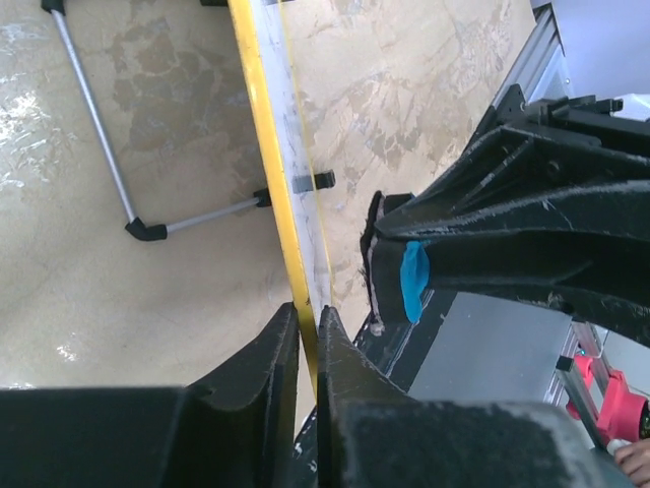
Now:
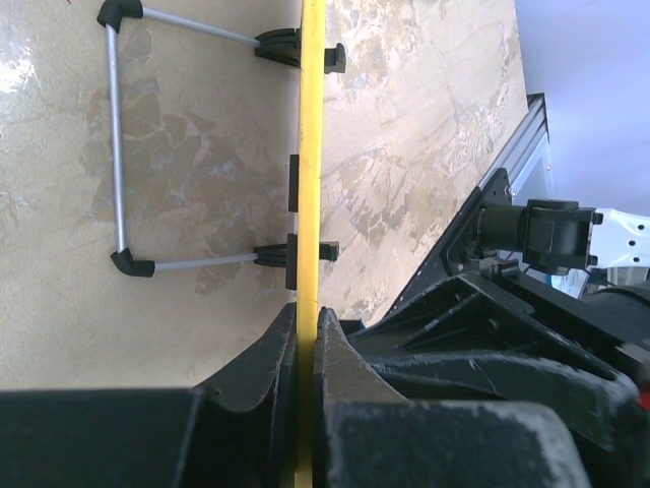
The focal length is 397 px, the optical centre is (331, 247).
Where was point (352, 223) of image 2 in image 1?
[368, 146]
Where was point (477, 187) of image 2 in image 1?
[491, 106]
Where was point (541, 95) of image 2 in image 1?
[549, 5]
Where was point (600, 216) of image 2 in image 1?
[620, 102]
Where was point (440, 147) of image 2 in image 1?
[445, 68]
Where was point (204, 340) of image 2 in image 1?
[246, 258]
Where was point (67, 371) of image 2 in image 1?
[133, 285]
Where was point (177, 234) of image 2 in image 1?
[206, 160]
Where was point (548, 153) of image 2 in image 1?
[565, 66]
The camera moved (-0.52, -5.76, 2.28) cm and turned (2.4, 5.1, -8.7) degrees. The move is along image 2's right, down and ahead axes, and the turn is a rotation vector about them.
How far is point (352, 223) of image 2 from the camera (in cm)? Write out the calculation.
In image 1: (368, 146)
Lens distortion: small
With the camera's turn undone = (368, 146) rotated by (-2.4, -5.1, 8.7) degrees = (346, 168)
Shift in y = 168 - 223 = -55 px
Pixels from centre = 168 - 247 = -79 px
Depth = (focal length * move down - pixels from centre * move ahead) / shift = (397 * (-5.76) - (-79) * 2.28) / (-55) = (-2286.72 - (-180.12)) / (-55) = -2106.6 / (-55) = 38.3 cm
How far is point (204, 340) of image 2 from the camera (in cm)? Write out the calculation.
In image 1: (246, 258)
Lens distortion: small
With the camera's turn undone = (246, 258) rotated by (-2.4, -5.1, 8.7) degrees = (206, 259)
Shift in y = 259 - 340 = -81 px
Pixels from centre = 259 - 247 = 12 px
Depth = (focal length * move down - pixels from centre * move ahead) / shift = (397 * (-5.76) - 12 * 2.28) / (-81) = (-2286.72 - 27.36) / (-81) = -2314.08 / (-81) = 28.6 cm
